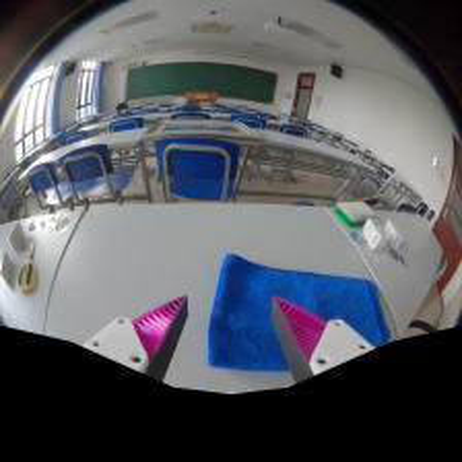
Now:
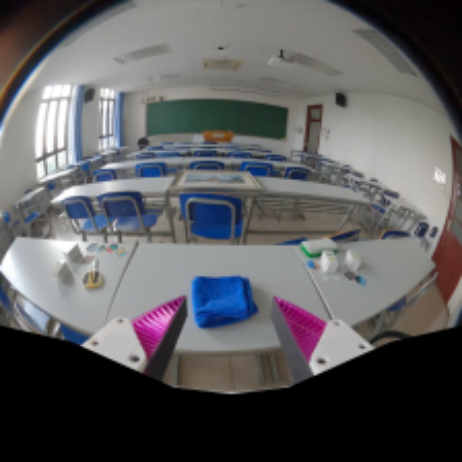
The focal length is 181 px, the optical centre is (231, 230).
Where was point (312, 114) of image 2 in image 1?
[303, 81]
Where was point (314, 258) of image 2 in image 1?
[356, 229]
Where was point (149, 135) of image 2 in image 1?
[129, 99]
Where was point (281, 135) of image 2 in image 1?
[268, 99]
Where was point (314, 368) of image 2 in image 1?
on the gripper
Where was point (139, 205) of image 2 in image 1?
[105, 161]
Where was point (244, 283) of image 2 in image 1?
[282, 278]
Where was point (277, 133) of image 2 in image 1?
[264, 96]
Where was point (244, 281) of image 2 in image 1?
[282, 273]
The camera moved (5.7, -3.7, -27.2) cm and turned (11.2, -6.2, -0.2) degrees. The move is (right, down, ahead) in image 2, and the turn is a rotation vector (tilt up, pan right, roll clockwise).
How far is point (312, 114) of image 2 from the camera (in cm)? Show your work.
In image 1: (303, 81)
Lens distortion: too large to triangulate
Estimated depth ~ 530.0 cm
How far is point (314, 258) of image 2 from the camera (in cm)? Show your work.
In image 1: (356, 229)
Lens distortion: too large to triangulate
Estimated depth ~ 62.4 cm
